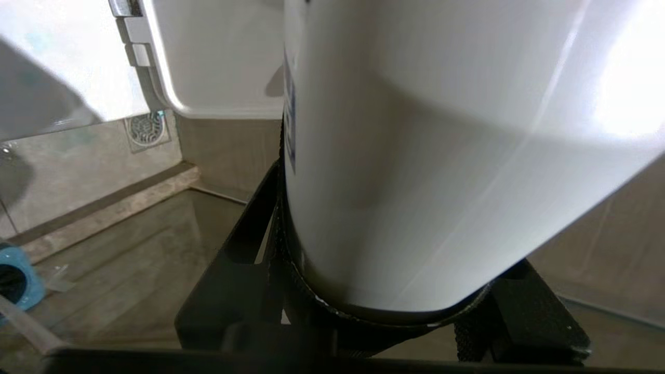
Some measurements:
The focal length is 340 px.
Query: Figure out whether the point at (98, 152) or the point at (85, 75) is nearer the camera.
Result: The point at (85, 75).
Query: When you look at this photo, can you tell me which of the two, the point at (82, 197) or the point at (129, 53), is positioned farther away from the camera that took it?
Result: The point at (82, 197).
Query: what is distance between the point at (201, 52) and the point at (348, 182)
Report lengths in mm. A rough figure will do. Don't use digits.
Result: Two hundred eighty-nine millimetres.
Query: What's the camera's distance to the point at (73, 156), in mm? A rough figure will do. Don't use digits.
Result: Six hundred sixty millimetres.
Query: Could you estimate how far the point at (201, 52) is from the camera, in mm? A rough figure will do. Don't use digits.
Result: Two hundred ninety millimetres.
